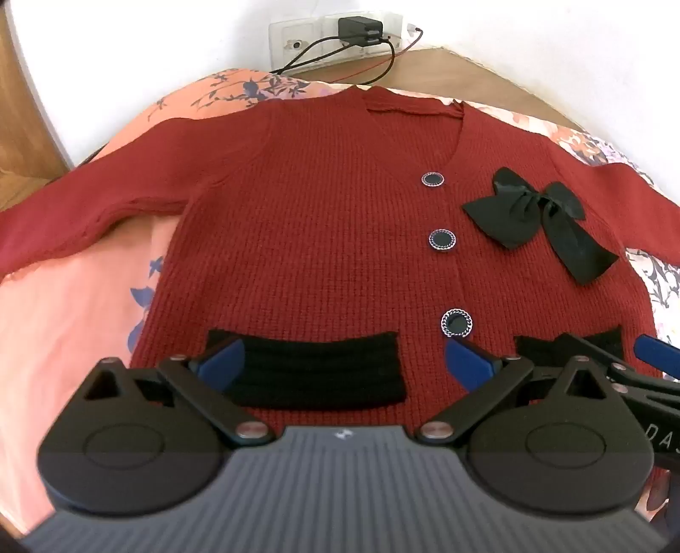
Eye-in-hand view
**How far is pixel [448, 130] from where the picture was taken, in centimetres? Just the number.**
34.3

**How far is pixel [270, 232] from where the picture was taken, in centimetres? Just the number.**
24.1

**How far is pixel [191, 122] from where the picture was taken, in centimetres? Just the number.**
30.4

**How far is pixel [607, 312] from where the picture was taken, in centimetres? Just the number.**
21.1

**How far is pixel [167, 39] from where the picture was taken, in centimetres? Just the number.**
27.9

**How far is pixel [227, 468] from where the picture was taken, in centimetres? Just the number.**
4.7

